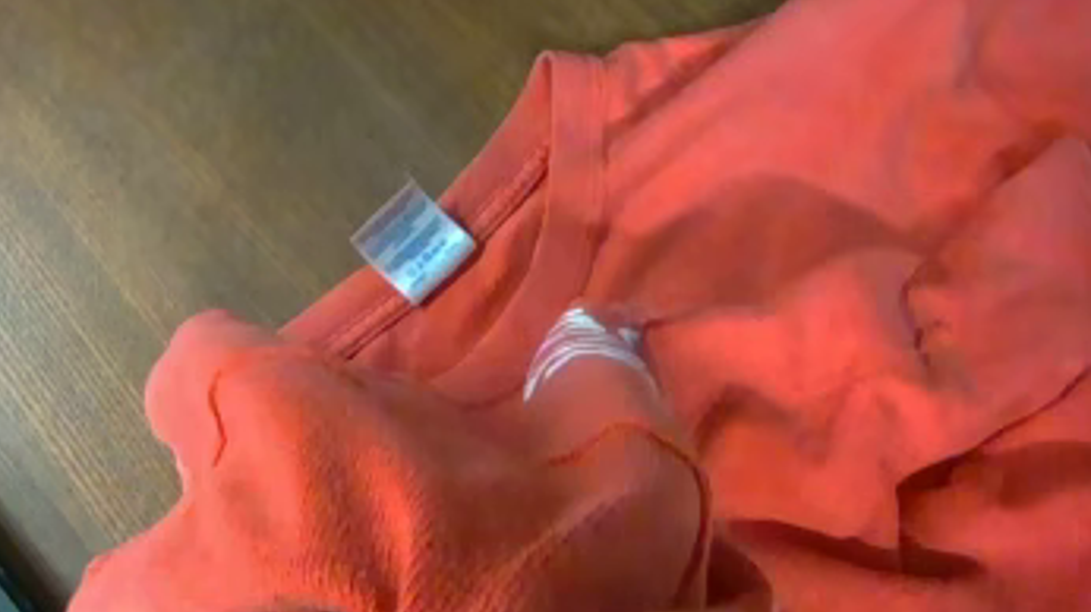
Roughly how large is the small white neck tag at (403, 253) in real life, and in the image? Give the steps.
True span ≈ 3.2 cm
Opposite edges: (382, 275), (442, 215)
Span in pixels = √((442 - 382)² + (275 - 215)²) = 85 px
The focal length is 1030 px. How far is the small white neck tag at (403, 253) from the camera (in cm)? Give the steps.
Depth = focal length · true span / span in pixels = 1030 · 3.2 / 85 = 38.8 cm
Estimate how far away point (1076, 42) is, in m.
0.414
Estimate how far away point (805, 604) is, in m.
0.348
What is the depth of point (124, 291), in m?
0.390
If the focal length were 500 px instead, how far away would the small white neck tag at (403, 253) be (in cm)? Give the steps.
Depth = focal length · true span / span in pixels = 500 · 3.2 / 85 = 18.8 cm
